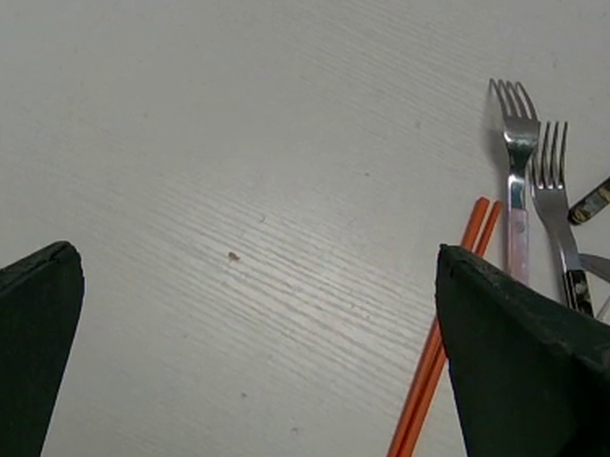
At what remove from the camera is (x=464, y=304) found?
129mm

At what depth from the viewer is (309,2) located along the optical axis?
0.438m

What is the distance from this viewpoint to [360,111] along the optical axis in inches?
16.64

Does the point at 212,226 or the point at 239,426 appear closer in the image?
the point at 239,426

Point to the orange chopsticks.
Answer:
(436, 352)

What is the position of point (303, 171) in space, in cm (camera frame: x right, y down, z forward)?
(-0.1, -3.6, 40.5)

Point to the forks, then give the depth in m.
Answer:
[518, 132], 0.426 m

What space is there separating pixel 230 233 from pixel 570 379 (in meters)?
0.313

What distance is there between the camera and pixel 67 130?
386 millimetres

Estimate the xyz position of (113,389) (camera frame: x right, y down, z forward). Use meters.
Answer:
(-0.106, 0.088, 0.353)

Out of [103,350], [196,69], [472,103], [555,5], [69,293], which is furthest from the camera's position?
[555,5]

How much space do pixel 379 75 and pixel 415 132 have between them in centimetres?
4.7

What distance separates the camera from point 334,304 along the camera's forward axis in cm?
38.6

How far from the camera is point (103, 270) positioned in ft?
1.209

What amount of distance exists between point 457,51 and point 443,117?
0.180ft

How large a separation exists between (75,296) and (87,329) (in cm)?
22.9

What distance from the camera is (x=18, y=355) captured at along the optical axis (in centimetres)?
11.3

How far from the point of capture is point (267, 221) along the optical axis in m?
0.392
